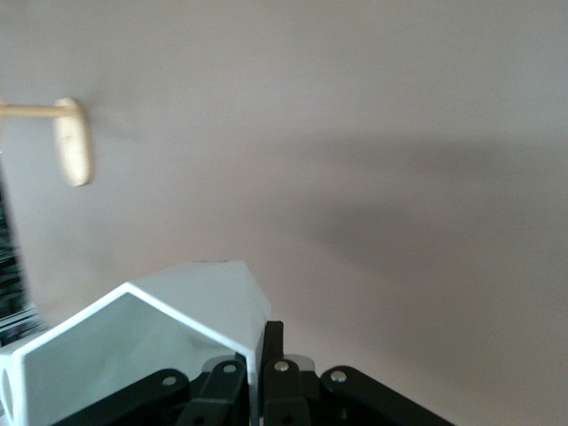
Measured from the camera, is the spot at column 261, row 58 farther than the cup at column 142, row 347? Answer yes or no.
yes

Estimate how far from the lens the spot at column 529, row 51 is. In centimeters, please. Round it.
30 centimeters

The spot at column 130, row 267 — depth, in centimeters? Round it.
86 centimeters

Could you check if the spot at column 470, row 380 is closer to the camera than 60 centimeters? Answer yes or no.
yes

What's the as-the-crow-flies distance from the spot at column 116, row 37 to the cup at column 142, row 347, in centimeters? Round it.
71 centimeters

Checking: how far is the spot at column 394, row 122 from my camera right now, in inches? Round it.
15 inches

